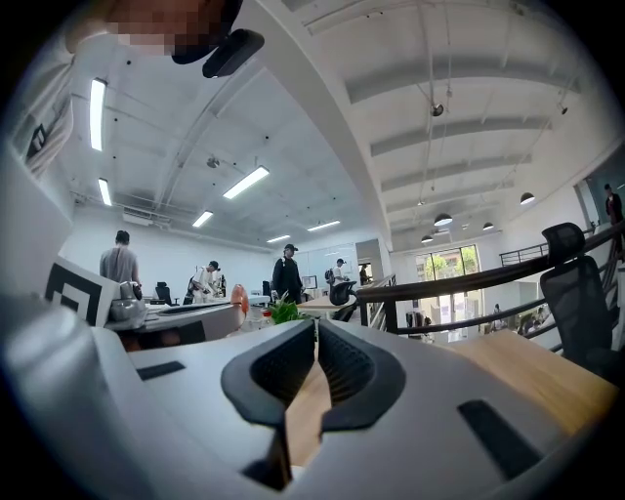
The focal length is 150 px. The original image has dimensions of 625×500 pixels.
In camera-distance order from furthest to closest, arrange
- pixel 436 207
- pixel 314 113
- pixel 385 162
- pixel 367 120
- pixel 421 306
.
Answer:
pixel 421 306
pixel 436 207
pixel 385 162
pixel 367 120
pixel 314 113

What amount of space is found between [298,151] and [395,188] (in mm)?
2932

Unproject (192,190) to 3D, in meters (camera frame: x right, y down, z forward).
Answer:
(-3.409, -1.585, 3.236)

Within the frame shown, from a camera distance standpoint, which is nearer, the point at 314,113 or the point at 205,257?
the point at 314,113

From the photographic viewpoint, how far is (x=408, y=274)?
6.183 metres

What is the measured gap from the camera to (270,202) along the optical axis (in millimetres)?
4551

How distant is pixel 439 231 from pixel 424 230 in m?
0.696

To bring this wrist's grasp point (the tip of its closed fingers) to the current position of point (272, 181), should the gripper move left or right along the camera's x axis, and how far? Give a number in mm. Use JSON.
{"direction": "left", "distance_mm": 1116}

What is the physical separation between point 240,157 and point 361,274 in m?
5.177

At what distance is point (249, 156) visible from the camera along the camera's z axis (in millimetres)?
2671

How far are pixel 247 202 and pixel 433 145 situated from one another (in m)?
5.333

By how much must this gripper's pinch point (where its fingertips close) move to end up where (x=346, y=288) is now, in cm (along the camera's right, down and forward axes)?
(22.7, 24.1, 92.7)

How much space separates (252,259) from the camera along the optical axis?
620.0 cm

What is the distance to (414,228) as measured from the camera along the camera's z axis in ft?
19.501

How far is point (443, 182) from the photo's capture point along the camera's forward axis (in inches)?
139.44

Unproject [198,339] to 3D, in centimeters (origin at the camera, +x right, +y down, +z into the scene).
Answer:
(-9.4, 7.3, 8.8)

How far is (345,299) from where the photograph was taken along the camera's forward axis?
102.3 centimetres

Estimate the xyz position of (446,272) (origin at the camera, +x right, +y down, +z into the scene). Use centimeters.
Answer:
(591.2, 112.9, 532.0)

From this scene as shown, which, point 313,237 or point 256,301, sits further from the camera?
point 313,237

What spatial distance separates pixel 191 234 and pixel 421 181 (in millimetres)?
7647

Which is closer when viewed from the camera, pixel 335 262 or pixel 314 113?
pixel 314 113

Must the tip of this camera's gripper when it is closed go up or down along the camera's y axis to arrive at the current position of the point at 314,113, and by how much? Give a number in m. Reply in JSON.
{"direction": "up", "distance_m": 0.959}

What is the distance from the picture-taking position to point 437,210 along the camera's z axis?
16.330 feet

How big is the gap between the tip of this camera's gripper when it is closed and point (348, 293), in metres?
1.011

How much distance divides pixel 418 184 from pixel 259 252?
6.666 m

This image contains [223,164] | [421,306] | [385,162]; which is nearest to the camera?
[223,164]

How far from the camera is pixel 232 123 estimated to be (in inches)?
72.74
